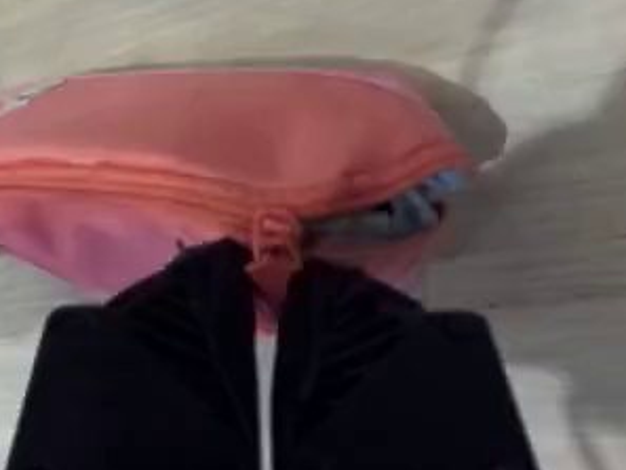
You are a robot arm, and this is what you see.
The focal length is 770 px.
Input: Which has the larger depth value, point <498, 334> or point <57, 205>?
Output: Point <498, 334>
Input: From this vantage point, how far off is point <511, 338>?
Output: 286mm
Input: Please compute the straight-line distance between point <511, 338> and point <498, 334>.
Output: 5mm
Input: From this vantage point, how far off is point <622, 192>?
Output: 261mm
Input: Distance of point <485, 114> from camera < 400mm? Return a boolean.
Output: True
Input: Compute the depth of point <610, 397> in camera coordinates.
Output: 277mm
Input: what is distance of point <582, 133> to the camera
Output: 261mm
